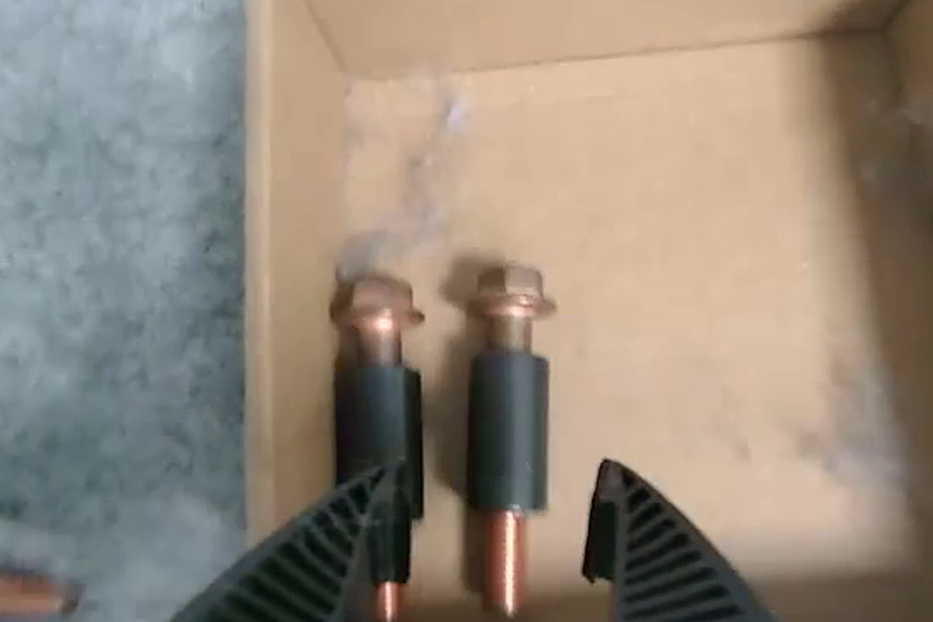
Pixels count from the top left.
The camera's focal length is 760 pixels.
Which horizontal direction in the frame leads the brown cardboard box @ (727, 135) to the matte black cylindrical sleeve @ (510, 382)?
left
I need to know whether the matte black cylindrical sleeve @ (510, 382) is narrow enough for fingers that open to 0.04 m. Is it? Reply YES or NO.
YES
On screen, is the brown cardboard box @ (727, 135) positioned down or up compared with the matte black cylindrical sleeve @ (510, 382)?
up
